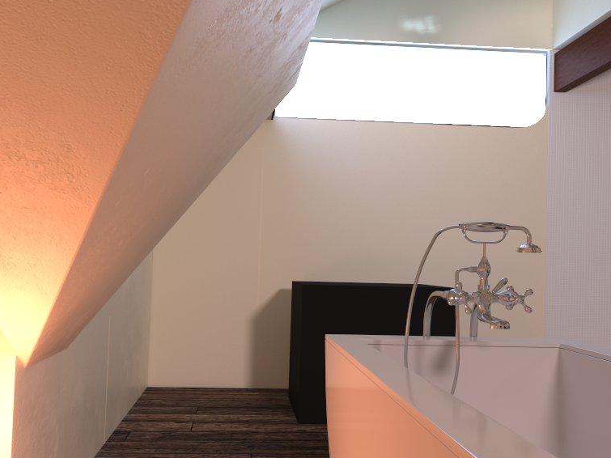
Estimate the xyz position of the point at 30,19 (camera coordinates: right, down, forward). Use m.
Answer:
(-0.38, -0.29, 0.99)

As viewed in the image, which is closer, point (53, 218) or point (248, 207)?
point (53, 218)

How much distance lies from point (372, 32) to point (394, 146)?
2.81ft

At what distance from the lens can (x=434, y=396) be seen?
1227mm

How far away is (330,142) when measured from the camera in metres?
5.16

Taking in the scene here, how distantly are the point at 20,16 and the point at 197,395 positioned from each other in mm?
3980

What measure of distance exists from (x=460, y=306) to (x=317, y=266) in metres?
1.07

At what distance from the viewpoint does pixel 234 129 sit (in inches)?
84.8

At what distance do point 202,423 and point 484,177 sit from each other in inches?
107

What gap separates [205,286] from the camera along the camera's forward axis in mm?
5014

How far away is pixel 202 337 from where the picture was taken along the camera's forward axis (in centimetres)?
500

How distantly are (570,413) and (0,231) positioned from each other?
5.40 ft

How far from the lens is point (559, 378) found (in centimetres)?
220

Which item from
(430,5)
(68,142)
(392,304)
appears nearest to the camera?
(68,142)

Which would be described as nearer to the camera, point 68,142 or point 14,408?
point 68,142

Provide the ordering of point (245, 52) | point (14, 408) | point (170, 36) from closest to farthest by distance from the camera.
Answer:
point (170, 36)
point (245, 52)
point (14, 408)

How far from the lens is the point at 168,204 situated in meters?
2.12

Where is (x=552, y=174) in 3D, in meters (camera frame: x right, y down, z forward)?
(1.81, -0.40, 5.29)

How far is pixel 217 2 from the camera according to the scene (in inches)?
42.2

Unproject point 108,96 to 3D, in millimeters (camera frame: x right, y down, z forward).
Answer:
(-305, -205, 1113)

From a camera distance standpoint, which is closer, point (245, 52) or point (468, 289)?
point (245, 52)

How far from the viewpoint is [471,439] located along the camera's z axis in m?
0.93

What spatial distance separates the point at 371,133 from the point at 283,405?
2.04 m
